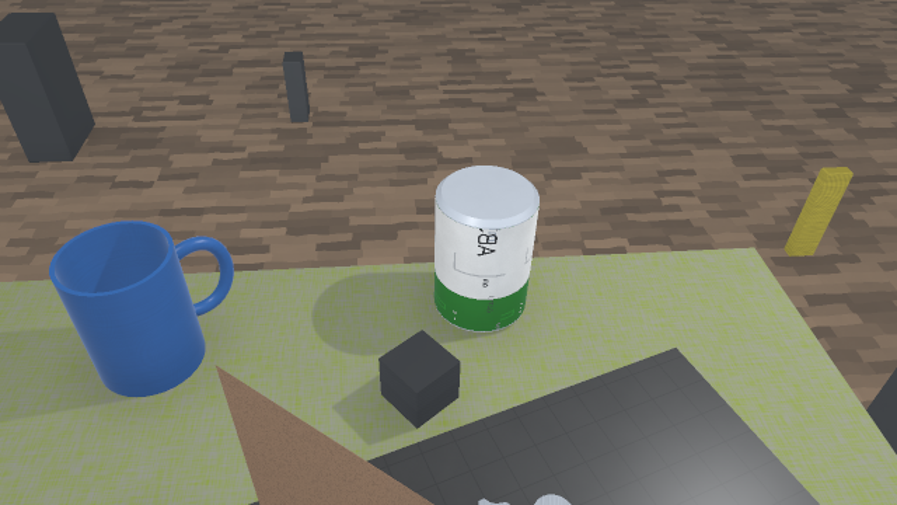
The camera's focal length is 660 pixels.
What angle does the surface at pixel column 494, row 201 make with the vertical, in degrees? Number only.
90

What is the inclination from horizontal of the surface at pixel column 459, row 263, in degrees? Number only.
90

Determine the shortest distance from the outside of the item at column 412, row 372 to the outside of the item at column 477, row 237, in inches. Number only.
1.7

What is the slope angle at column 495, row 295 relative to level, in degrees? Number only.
90

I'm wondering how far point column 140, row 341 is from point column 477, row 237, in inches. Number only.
9.1

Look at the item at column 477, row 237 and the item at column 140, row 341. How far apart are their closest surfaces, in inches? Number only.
5.9

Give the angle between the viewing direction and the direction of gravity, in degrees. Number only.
49

